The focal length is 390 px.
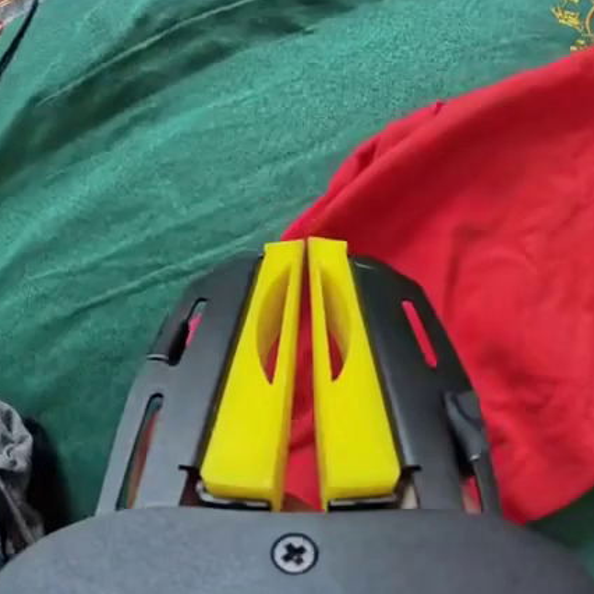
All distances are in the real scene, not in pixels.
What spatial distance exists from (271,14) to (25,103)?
24.6 cm

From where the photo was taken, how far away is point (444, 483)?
0.07 metres

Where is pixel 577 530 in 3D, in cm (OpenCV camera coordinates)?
(18.5, 16.3, 19.8)

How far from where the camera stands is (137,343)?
0.27m

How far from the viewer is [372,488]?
0.217ft

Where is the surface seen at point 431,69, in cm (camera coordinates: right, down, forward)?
(10.2, -17.0, 25.4)

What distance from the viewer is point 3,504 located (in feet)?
0.69

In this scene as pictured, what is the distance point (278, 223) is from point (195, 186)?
0.232ft

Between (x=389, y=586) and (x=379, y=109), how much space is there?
27.8 cm

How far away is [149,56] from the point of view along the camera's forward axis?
0.28 m

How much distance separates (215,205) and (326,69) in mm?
137

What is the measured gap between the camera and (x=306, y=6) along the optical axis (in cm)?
27.5

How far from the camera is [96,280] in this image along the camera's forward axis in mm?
283

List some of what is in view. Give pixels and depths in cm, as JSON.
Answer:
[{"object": "green-blanketed bed", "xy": [219, 32], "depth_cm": 28.1}]

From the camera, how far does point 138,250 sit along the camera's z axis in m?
0.28
